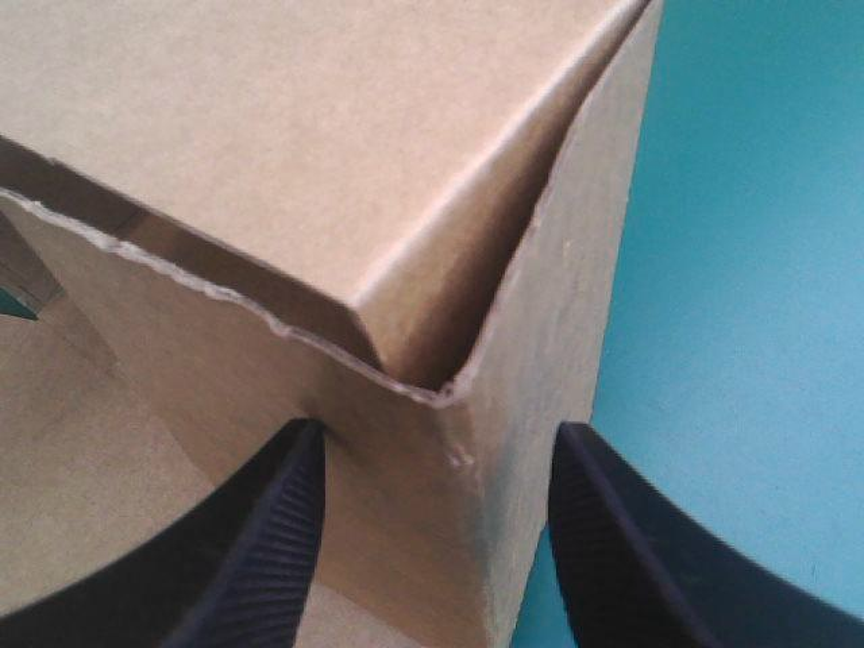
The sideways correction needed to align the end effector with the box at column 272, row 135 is 2.7 centimetres left.
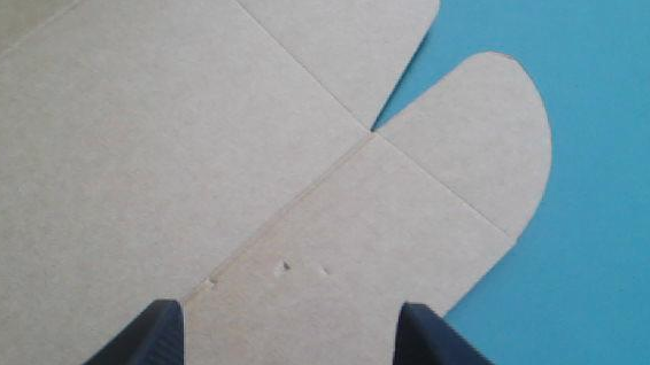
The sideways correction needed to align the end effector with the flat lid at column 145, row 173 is 7.8 centimetres left.
